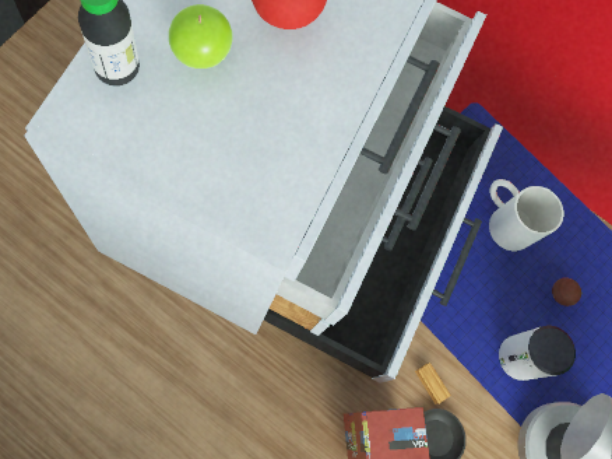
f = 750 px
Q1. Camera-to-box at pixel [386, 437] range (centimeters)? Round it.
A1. about 99 cm

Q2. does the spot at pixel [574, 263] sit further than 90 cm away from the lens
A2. yes

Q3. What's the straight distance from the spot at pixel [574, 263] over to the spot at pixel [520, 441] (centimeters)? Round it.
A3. about 29 cm

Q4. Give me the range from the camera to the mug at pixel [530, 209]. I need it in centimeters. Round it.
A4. about 121 cm

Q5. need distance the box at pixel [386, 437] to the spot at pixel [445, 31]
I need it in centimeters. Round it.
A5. about 53 cm

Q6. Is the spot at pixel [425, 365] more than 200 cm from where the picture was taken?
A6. no

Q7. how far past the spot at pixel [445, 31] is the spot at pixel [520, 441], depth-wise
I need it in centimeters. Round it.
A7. about 16 cm

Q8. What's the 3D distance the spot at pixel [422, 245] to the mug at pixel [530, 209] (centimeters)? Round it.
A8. about 18 cm

